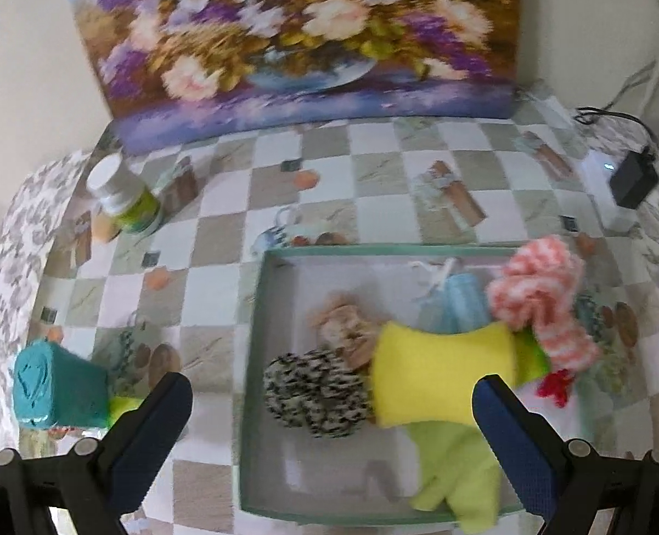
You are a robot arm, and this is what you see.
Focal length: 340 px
**How far from the shallow green-rimmed tray at pixel 251,383 is the teal block at pixel 58,387 (cm)? Just the number.**
17.9

**Can you estimate how far the yellow sponge at pixel 437,372 is from the lime cloth at pixel 455,482 (cm)? Just the number.**
10.3

**Judging from the image, how far is the flower painting at pixel 300,15 from the point at 147,157 (cm)? Just the number.**
31.0

**I'd like the distance from the camera to the flower painting at pixel 300,15. Measure in cm. Just the number.**
32.1

**does the camera sit more than 10 centimetres from the point at 168,311
Answer yes or no.**
Yes

**Please report the distance between the lens and the lime cloth at pixel 455,482. Measure in cm. Just the number.**
21.0

